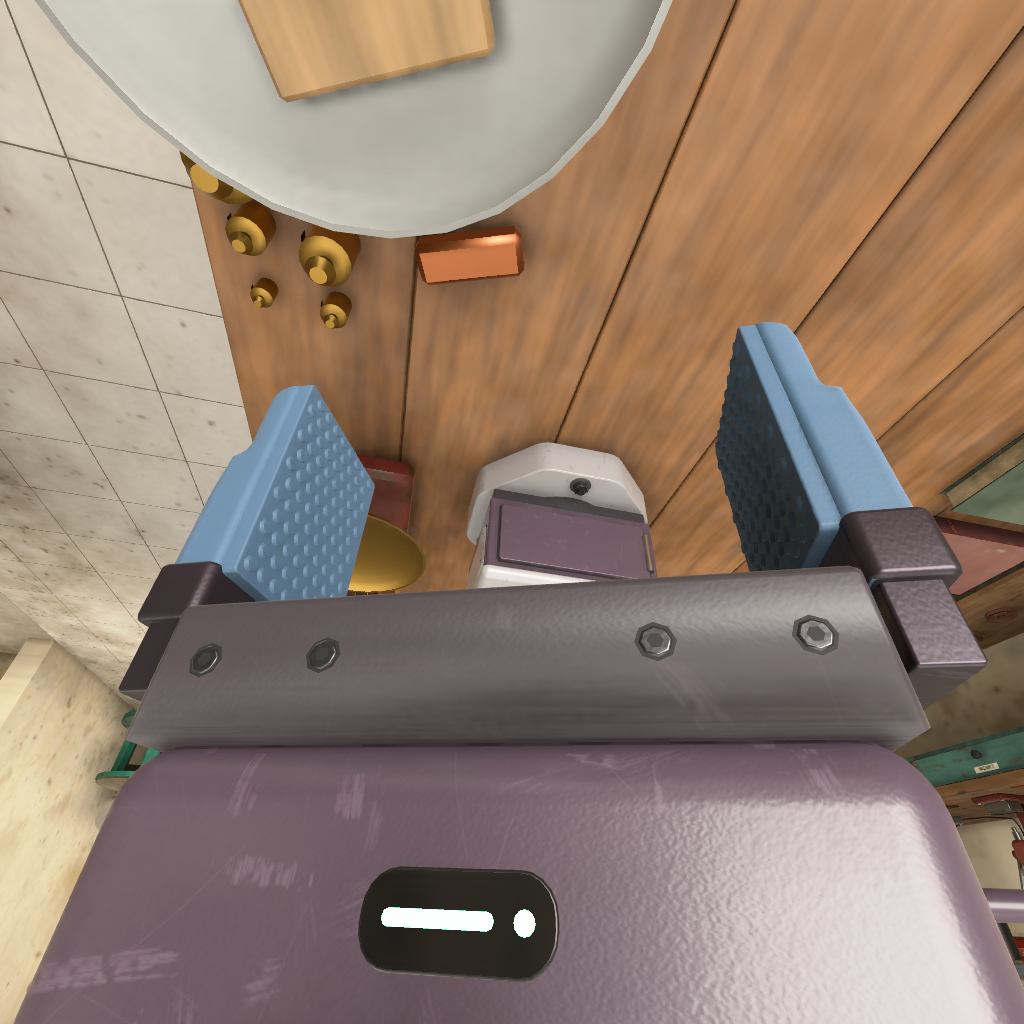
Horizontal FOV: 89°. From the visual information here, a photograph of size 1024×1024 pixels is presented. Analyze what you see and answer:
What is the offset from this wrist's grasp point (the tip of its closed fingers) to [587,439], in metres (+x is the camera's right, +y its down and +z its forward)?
(0.088, -0.064, 0.491)

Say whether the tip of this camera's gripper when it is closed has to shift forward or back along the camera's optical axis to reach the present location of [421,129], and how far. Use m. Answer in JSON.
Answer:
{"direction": "forward", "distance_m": 0.073}

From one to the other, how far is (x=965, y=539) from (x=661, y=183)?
0.66 m

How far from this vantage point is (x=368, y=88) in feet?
0.63

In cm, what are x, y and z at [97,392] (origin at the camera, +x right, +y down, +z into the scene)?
(-132.8, -38.3, 164.8)

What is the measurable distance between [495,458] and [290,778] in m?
0.60

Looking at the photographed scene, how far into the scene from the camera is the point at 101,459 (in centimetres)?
189.9

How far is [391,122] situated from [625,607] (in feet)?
0.73

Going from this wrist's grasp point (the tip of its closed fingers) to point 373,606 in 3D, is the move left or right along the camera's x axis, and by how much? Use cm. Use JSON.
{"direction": "left", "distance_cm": 2.3}

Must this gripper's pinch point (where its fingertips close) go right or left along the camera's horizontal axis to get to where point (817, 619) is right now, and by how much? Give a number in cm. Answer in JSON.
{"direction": "right", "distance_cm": 3.2}

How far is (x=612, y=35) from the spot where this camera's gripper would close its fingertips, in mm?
153

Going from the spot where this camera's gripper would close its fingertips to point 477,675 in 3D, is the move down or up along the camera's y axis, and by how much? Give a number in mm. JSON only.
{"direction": "down", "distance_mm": 43}

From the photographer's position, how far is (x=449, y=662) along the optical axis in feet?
0.21

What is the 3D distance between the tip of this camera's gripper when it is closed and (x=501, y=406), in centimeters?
46.6

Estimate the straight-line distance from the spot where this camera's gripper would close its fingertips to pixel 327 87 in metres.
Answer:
0.15

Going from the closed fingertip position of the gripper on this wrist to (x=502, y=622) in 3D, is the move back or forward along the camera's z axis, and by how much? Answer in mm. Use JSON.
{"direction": "back", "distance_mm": 62}

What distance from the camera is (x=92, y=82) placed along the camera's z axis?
1.02 metres

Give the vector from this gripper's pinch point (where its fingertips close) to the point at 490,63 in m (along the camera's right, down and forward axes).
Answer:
(-0.011, -0.139, 0.057)

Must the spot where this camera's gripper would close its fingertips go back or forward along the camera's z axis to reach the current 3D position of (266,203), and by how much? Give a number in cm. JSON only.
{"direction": "forward", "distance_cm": 8.8}

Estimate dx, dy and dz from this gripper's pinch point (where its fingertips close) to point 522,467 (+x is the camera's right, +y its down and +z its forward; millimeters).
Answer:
(9, -30, 488)
